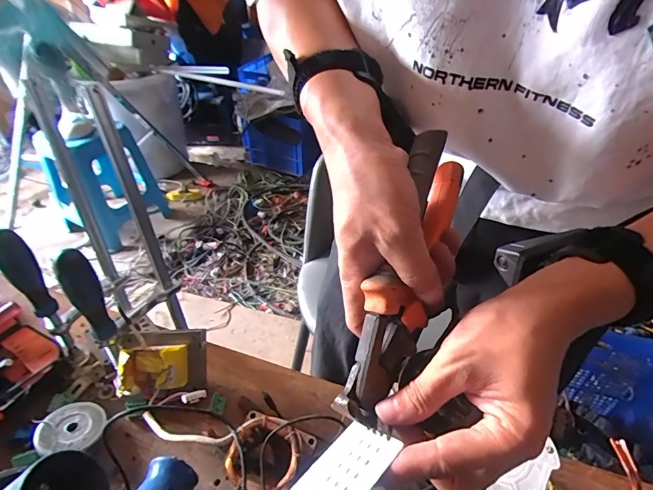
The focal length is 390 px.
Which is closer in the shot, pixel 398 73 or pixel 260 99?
pixel 398 73

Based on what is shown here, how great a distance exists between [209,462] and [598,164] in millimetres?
440

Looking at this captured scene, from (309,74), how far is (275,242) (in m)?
1.607

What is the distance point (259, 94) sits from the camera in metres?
2.228

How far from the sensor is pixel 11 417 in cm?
42.2

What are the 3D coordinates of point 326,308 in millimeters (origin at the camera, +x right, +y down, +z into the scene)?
(-1, 98, 591)

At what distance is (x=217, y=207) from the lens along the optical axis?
209.7 cm

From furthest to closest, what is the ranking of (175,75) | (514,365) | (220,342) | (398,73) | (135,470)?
(175,75)
(220,342)
(135,470)
(398,73)
(514,365)

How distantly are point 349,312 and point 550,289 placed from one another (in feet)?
0.393

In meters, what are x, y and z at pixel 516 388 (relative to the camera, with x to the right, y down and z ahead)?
(0.097, 0.073, 0.196)

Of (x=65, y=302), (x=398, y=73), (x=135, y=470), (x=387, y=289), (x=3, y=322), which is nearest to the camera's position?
(x=387, y=289)

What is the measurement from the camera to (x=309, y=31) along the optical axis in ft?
0.986

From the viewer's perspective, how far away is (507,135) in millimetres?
288

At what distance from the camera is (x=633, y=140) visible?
9.53 inches

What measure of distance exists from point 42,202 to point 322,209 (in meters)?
1.917

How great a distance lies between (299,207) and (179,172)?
0.839 metres

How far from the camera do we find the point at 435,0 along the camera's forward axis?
235 millimetres

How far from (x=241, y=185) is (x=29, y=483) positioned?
2075mm

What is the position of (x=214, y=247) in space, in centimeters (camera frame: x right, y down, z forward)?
(-52.4, 1.1, 180.4)

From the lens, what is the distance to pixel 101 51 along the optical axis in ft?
6.917

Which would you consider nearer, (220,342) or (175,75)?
(220,342)

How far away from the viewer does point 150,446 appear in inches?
16.30

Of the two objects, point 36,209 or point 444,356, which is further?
point 36,209
